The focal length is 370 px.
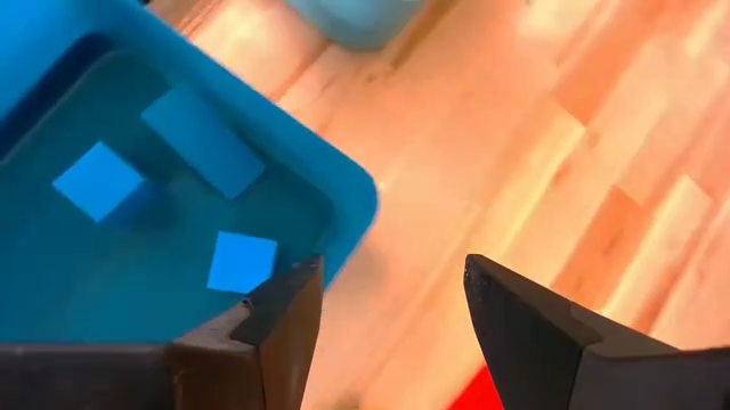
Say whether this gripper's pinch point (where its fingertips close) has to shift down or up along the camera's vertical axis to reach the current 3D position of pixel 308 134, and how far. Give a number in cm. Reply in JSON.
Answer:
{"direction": "up", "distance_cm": 5.3}

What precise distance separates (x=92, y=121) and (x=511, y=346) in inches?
9.49

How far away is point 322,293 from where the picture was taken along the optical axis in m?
0.10

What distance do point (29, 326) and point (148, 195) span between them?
9.3cm

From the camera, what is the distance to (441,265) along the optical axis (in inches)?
9.58

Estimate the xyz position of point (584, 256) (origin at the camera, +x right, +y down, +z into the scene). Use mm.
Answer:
(157, 35, 265)

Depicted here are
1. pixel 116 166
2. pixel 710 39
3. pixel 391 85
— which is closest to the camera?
pixel 116 166

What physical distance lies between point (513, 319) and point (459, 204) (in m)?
0.17

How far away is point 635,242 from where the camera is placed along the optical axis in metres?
0.28

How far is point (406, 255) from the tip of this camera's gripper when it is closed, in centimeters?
13.1

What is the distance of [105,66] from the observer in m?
0.21

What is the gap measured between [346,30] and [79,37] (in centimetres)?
14.3

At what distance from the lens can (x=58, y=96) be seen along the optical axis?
20.4 centimetres

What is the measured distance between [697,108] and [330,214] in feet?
1.02

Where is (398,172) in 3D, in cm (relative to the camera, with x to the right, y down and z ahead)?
(2.0, -2.4, 24.3)

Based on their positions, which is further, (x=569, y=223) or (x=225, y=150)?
(x=569, y=223)

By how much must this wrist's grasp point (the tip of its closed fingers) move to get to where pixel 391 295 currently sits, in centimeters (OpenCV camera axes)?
(0.5, 3.6, 12.6)

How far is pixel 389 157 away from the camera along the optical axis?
0.796 ft

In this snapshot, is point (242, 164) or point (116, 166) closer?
point (116, 166)

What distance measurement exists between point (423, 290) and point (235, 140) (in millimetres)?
148

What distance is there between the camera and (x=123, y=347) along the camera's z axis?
3.5cm

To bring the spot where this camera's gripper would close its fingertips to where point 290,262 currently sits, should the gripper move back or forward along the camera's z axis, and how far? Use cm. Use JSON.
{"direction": "forward", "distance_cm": 11.6}

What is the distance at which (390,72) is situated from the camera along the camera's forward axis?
0.815 feet

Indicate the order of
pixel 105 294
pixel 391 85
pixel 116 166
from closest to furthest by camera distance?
pixel 116 166 → pixel 105 294 → pixel 391 85

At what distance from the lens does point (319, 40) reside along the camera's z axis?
241 millimetres

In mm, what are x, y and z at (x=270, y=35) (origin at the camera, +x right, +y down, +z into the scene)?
(-62, -110, 235)
